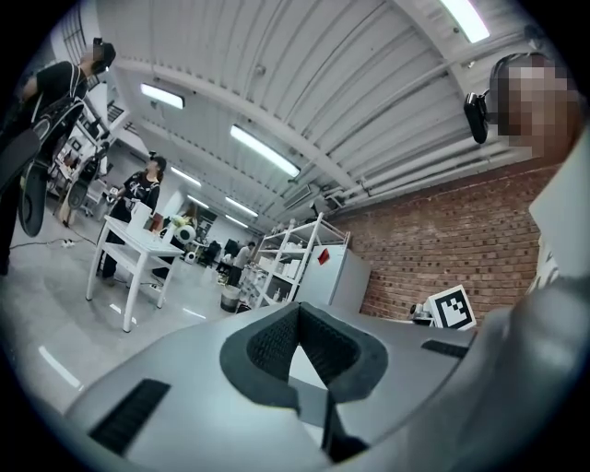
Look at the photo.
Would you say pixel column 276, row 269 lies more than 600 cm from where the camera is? No.
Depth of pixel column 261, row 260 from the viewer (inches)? 131.0
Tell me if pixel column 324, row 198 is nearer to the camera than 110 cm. No.
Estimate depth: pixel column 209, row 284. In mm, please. 3178
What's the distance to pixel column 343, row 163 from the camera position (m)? 2.117
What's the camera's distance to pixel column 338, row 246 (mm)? 1406
